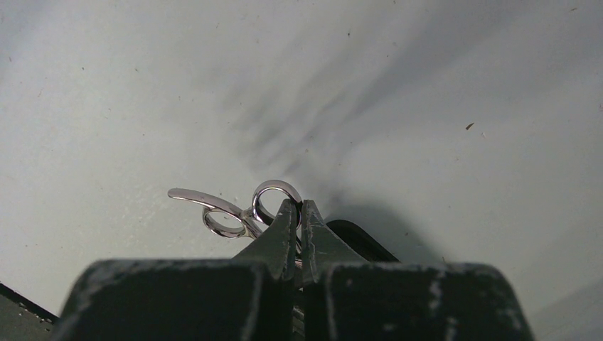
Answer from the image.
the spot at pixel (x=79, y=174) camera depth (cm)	18.3
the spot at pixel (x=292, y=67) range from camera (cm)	16.2
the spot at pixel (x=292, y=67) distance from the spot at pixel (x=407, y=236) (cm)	13.0
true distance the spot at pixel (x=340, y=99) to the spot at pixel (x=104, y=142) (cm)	13.8
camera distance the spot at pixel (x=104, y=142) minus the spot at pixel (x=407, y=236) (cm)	-2.7
